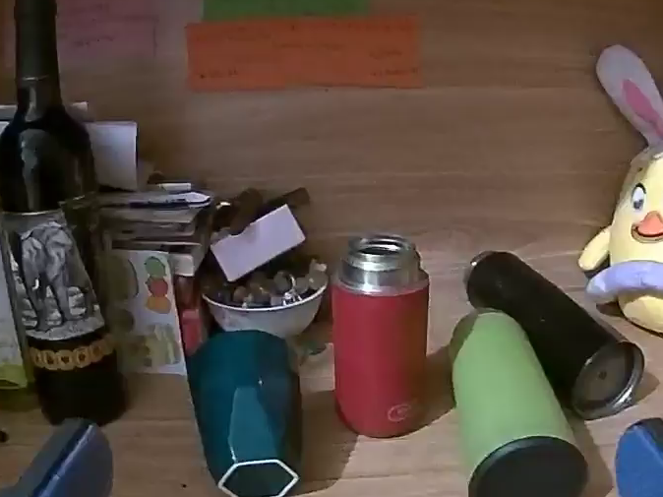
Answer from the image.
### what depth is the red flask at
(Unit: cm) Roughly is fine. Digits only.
37

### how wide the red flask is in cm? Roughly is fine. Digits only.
6

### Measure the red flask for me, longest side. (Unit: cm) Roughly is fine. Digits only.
14

